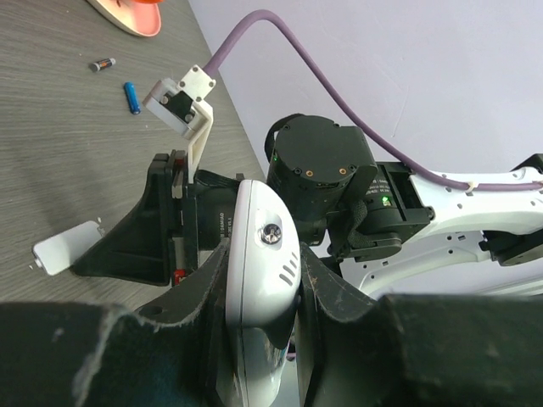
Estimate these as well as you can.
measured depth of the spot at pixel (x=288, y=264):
90 mm
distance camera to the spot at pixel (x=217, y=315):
82 mm
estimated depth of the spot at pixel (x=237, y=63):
789 mm
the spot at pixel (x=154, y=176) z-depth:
235 mm
